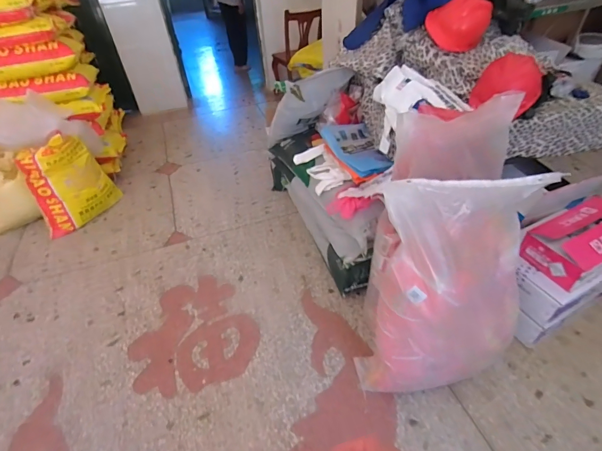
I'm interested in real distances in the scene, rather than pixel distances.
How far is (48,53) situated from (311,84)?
4.804ft

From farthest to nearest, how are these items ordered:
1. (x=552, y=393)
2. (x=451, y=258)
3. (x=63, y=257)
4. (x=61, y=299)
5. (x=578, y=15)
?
(x=578, y=15), (x=63, y=257), (x=61, y=299), (x=552, y=393), (x=451, y=258)

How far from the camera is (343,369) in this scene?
127.0cm

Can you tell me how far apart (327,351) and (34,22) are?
2106mm

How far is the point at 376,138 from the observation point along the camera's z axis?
1.49 m

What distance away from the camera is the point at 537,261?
47.50 inches

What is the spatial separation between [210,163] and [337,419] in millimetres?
1720

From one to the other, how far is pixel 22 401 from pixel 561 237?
1.99m

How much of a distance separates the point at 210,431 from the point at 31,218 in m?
1.63

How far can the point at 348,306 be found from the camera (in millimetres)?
1481

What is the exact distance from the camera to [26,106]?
1739 mm

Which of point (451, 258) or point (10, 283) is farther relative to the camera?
point (10, 283)

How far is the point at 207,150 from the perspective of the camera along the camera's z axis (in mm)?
2378

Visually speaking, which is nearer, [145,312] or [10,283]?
[145,312]

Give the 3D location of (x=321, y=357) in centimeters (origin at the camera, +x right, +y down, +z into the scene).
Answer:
(7.9, 50.6, 131.3)

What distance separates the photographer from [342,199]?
4.290ft

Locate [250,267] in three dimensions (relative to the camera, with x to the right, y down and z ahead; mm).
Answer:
(-241, 203, 1637)

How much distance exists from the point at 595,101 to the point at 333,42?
46.32 inches

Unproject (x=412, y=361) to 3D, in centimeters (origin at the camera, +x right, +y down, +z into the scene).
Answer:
(34.3, 41.6, 104.6)

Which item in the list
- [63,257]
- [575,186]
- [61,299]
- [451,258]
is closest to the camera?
[451,258]

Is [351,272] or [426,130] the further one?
[351,272]

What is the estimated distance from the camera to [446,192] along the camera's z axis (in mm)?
859

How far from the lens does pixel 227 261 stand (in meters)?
1.68
